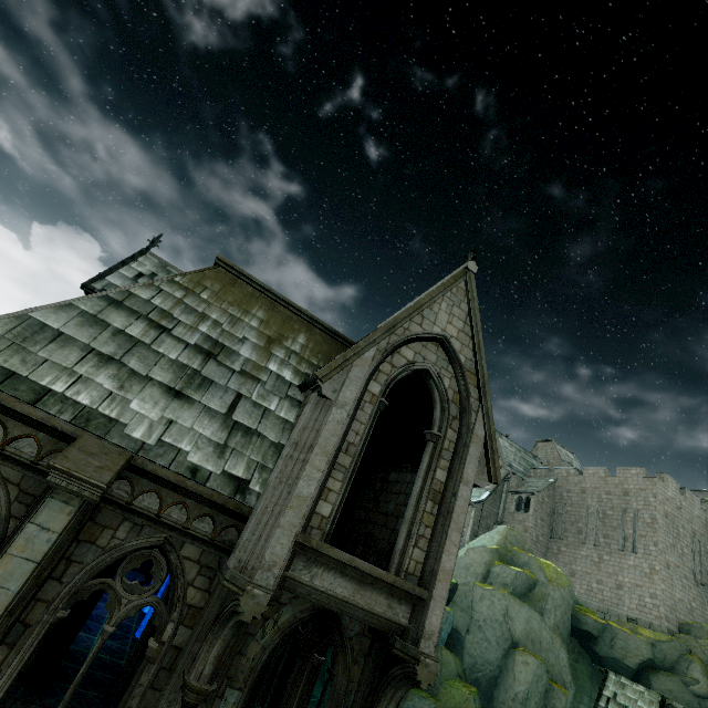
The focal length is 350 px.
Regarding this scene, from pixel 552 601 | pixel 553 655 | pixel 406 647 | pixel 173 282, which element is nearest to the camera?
pixel 406 647

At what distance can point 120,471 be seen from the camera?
6.11 metres

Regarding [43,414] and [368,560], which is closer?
[43,414]

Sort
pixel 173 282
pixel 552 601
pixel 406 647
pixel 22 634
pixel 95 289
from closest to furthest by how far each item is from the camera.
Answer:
pixel 22 634, pixel 406 647, pixel 173 282, pixel 95 289, pixel 552 601

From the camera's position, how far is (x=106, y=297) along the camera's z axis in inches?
330

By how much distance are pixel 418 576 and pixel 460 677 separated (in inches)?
804

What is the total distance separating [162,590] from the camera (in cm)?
1595

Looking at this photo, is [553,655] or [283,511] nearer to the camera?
[283,511]

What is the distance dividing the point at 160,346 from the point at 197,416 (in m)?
1.97

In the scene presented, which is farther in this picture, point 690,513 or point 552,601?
point 690,513

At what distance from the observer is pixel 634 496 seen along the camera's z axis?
31.3 meters

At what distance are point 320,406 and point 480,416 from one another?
14.4 ft

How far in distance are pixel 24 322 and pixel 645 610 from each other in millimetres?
39081

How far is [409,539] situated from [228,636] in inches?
153

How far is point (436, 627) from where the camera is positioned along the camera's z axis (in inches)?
285

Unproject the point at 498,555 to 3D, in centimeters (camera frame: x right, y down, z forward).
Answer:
(1097, 1534, 2691)

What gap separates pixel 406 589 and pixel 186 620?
425 centimetres

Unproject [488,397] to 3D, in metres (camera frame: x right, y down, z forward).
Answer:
(3.61, 1.17, 9.50)

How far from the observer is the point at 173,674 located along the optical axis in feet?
20.4

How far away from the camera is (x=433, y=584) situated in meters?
7.49

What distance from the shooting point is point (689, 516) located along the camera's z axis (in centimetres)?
3106

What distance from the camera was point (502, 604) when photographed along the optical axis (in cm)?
2286

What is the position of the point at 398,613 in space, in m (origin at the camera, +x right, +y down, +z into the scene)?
(0.91, 5.26, 7.18)
